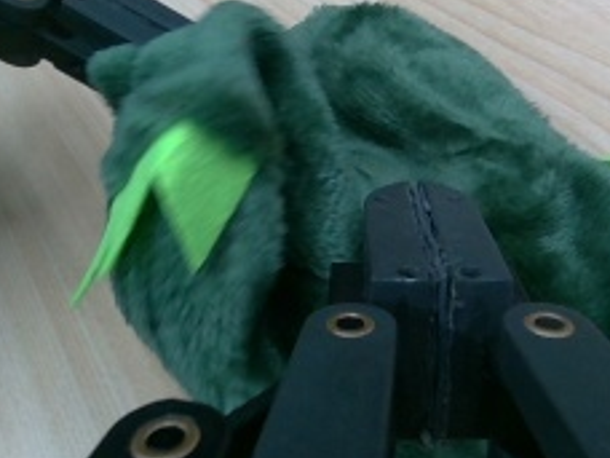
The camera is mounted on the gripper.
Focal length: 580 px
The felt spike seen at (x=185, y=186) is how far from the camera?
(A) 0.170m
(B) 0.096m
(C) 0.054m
(B)
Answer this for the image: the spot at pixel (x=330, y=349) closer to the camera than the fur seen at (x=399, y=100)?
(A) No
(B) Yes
(B)
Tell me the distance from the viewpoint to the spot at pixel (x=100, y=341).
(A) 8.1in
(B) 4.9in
(A)
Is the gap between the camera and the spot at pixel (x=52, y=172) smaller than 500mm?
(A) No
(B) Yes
(B)
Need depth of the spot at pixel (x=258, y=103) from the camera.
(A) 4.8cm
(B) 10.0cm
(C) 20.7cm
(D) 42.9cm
(B)
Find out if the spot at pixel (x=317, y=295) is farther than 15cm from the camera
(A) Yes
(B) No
(B)
